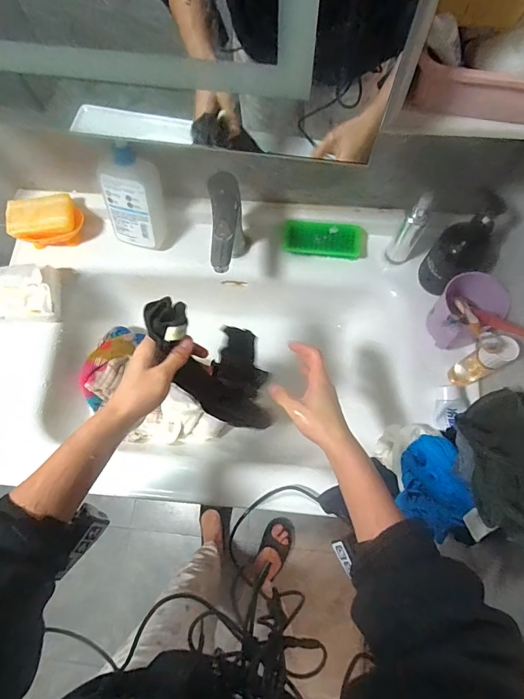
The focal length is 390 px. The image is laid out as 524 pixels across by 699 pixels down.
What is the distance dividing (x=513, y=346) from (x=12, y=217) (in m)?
0.77

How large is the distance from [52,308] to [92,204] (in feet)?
0.66

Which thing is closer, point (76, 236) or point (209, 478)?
point (209, 478)

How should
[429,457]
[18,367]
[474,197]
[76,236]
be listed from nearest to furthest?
[429,457]
[474,197]
[18,367]
[76,236]

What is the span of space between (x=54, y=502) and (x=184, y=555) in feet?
3.35

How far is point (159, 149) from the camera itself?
59.4 centimetres

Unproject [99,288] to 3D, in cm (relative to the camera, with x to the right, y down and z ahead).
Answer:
(-29.7, -11.0, 71.3)

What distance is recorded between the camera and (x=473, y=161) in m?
0.56

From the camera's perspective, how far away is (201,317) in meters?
0.76

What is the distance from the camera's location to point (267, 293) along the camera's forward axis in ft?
2.39

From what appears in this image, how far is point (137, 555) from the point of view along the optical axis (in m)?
1.27

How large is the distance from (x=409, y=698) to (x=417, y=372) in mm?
418

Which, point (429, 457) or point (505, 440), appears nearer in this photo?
point (505, 440)

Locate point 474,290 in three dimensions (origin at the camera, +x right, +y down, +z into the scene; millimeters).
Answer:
(331, -92, 608)

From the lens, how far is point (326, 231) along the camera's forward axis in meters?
0.67

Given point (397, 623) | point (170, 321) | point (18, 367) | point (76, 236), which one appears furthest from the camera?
point (76, 236)

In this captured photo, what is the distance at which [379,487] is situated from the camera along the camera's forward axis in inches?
16.12

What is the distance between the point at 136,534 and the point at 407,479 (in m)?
1.07

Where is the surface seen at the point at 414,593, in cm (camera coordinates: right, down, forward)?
(13.5, 21.7, 34.8)

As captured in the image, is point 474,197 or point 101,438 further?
point 474,197

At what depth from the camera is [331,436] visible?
447 mm

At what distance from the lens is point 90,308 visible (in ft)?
2.34

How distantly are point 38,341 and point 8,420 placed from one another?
134 millimetres
